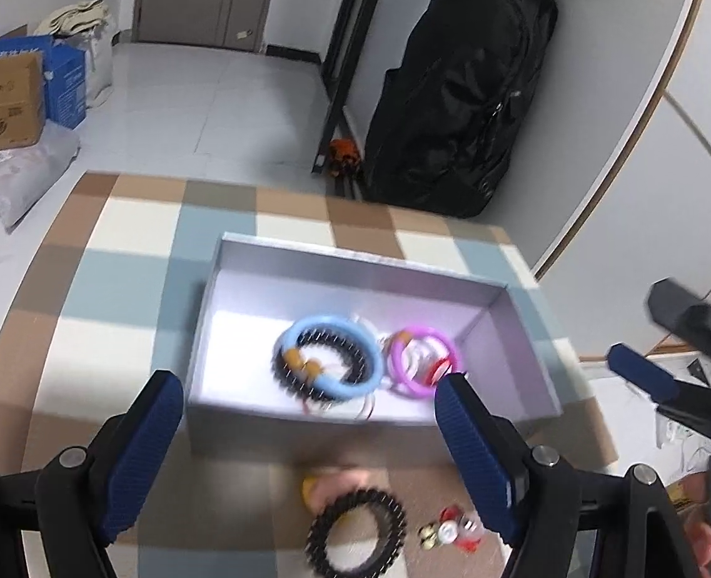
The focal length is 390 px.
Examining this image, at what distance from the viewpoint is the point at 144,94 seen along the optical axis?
129.0 centimetres

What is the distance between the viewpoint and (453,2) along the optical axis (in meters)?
0.435

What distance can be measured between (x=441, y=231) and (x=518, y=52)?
0.892 feet

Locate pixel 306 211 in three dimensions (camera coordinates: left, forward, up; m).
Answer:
(0.042, 0.334, 0.069)

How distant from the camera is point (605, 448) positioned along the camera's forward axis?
0.825 ft

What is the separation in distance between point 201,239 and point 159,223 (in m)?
0.037

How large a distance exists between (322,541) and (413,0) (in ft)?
3.963

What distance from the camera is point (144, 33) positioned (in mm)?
1745

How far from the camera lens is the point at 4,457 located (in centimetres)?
11.6

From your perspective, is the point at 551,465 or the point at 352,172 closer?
the point at 551,465

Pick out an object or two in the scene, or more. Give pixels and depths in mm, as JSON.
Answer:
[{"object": "jewelry box", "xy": [345, 267], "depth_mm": 215}]

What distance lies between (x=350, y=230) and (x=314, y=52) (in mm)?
2323

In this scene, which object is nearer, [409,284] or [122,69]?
[409,284]

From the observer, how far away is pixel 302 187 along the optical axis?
1.141 meters

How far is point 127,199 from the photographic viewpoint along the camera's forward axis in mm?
267

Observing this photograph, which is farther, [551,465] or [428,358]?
[428,358]

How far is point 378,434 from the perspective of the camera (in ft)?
0.506

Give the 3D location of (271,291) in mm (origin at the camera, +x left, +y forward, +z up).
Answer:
(48, 220, -1)
